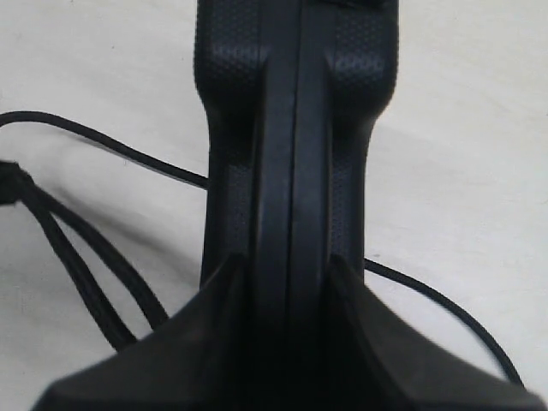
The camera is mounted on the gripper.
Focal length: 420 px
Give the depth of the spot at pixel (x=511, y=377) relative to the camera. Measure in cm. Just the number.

30.0

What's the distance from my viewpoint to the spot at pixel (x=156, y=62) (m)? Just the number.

0.338

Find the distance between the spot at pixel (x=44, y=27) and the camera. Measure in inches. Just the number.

13.4

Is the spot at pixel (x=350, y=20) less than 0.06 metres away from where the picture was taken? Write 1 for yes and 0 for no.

0

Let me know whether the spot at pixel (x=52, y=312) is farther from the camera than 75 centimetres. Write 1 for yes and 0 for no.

0

